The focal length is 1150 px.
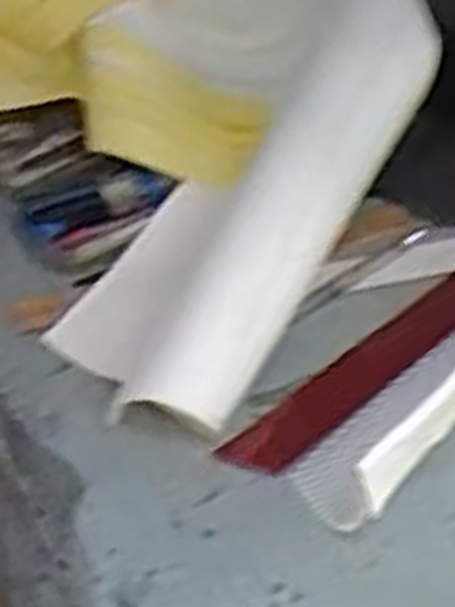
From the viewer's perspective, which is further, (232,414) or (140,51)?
(140,51)

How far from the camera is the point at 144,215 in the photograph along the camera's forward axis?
58.8 centimetres

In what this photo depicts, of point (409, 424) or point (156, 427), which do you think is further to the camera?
point (156, 427)

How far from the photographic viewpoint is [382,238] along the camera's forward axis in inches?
22.26

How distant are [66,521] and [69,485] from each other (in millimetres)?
17

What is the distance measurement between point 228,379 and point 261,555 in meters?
0.082

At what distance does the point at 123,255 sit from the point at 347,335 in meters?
0.118

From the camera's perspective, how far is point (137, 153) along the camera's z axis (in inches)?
23.69

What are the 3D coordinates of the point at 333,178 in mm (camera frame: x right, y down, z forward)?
(48, -56, 533)

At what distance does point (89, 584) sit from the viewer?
1.516 ft

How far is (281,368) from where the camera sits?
51.5 cm

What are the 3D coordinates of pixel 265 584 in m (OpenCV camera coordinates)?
(0.015, 0.111, 0.447)

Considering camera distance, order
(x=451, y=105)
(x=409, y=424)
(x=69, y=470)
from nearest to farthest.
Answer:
(x=409, y=424), (x=69, y=470), (x=451, y=105)

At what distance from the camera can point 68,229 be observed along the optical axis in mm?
584

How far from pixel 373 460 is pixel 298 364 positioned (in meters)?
0.105

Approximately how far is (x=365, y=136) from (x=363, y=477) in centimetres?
19.1

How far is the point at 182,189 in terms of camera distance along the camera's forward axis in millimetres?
580

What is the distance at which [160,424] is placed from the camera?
0.502 meters

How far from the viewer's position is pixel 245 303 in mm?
510

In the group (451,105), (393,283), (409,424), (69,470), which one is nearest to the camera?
(409,424)

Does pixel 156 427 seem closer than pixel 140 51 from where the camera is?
Yes

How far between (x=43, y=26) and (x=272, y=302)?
0.238m

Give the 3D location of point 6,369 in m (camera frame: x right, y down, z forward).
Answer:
(-0.103, 0.032, 0.550)
